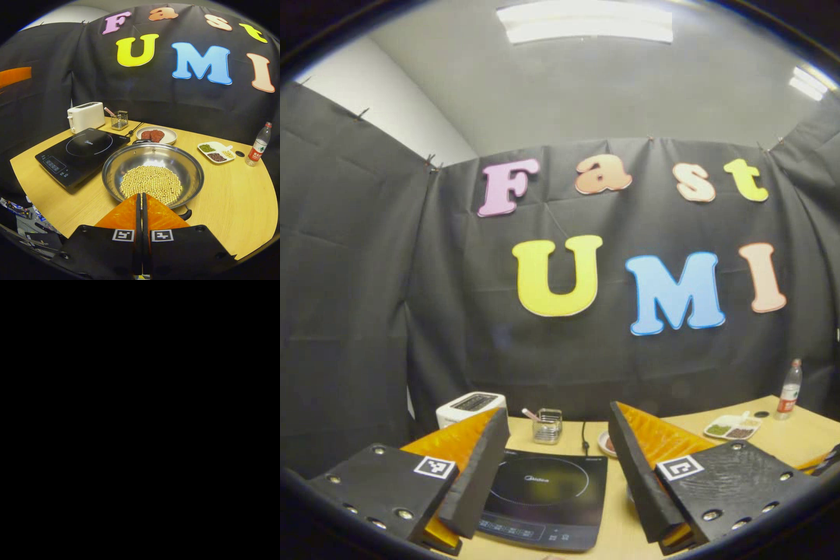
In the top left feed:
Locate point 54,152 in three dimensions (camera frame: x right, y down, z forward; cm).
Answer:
(-32.9, 5.1, 40.0)

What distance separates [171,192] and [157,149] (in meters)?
0.17

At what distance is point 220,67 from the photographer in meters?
0.47

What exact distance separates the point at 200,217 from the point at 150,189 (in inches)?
6.29

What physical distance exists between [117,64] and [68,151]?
2.434 ft

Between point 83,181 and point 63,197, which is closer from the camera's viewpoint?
point 63,197

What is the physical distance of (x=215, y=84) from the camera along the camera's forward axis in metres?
0.54

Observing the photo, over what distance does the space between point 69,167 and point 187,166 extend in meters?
0.36

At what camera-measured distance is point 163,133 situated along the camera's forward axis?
64.4cm

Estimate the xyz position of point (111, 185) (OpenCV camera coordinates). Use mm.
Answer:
(-71, 129, 288)

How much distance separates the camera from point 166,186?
31.7 cm

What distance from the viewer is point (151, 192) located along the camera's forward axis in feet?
0.98

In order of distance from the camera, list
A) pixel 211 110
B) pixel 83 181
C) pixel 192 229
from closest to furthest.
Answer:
pixel 192 229 < pixel 83 181 < pixel 211 110

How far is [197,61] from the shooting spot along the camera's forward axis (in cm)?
52.2

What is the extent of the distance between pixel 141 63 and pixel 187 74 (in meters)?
0.30

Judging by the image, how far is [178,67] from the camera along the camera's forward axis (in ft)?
1.94

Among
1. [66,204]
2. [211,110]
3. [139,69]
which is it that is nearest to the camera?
[66,204]

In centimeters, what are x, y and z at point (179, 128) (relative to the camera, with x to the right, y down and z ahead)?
(25.0, -8.3, 75.7)

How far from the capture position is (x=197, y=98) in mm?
628

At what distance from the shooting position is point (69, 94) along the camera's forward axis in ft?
3.07

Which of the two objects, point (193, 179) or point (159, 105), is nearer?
point (193, 179)

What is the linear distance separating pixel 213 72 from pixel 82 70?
1.00 metres

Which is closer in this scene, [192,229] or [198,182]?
[192,229]
